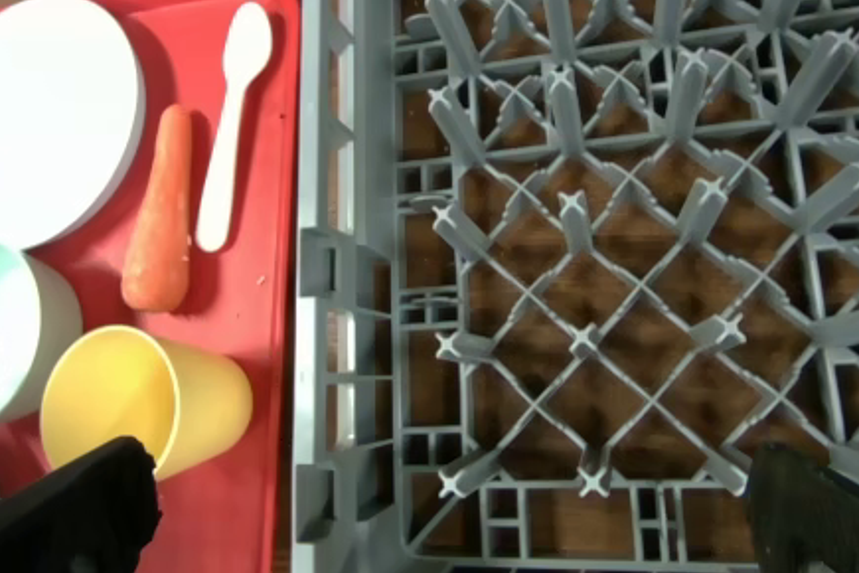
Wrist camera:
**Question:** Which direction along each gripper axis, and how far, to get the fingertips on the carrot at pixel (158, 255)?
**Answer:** Left by 0.168 m, down by 0.092 m and forward by 0.257 m

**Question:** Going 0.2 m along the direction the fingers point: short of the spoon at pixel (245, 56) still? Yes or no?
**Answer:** Yes

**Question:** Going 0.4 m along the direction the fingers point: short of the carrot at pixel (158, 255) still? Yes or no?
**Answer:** No

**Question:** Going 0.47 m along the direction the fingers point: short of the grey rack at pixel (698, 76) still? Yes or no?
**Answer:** No

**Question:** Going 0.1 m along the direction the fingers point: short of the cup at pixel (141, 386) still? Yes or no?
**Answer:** Yes

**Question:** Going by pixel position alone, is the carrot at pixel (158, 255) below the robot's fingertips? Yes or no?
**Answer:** No

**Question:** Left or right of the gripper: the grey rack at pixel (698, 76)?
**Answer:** Right

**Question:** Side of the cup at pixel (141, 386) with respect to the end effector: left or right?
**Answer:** Left

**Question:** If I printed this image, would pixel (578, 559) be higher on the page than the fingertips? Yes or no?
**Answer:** No

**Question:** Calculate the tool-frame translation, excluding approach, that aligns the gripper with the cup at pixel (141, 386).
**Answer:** Left by 0.165 m and down by 0.144 m

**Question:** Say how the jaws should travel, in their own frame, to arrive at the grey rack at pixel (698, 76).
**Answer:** Right by 0.103 m, up by 0.021 m and forward by 0.199 m

